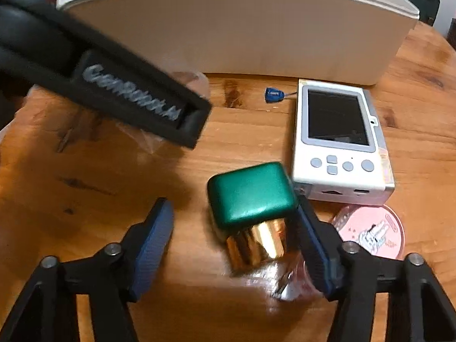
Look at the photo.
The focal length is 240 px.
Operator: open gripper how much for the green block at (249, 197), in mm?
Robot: It measures about 25 millimetres.
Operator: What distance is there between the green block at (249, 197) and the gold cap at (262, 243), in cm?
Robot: It comes to 2.1 centimetres.
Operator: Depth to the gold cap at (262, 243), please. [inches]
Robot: About 3.6 inches.
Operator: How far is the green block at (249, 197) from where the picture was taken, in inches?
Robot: The green block at (249, 197) sits about 3.8 inches away.
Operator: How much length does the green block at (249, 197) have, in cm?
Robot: My estimate is 3.6 centimetres.
